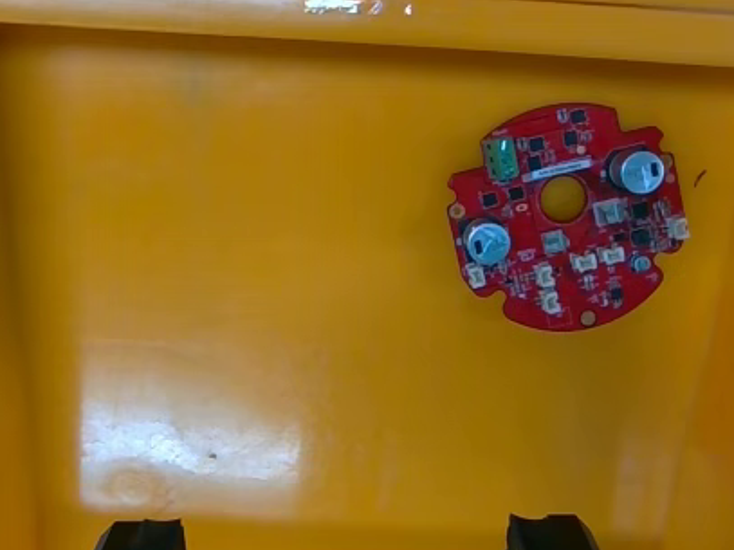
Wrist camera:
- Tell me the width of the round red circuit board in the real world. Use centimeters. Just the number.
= 9.0
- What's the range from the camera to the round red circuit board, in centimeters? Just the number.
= 28.3
